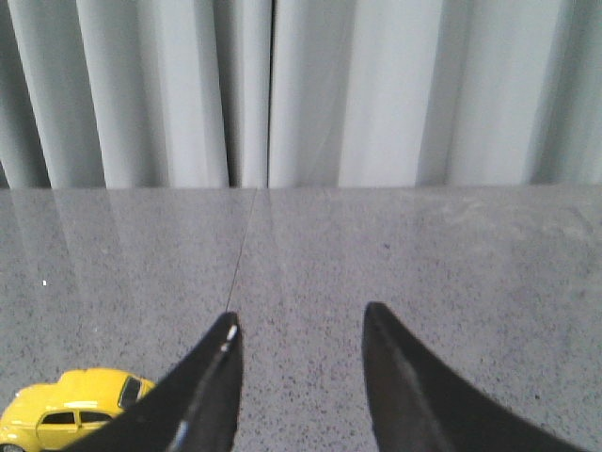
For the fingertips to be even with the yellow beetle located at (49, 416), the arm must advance 5.0 inches.
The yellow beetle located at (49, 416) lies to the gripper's left.
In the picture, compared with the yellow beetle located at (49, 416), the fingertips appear higher.
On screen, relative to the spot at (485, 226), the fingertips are lower.
